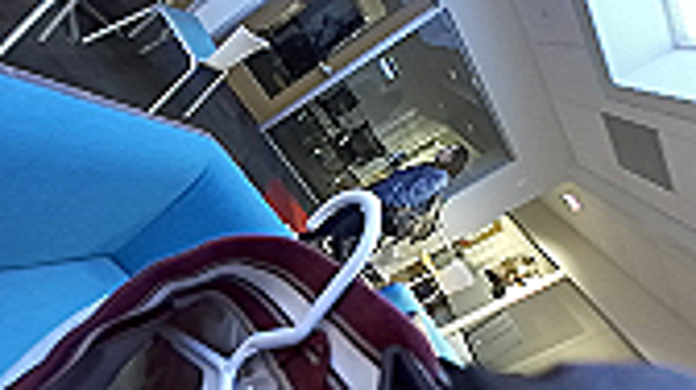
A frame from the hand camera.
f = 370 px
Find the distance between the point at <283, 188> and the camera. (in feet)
10.2

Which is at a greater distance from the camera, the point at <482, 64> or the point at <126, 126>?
point at <482, 64>

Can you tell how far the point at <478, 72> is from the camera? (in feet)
10.1

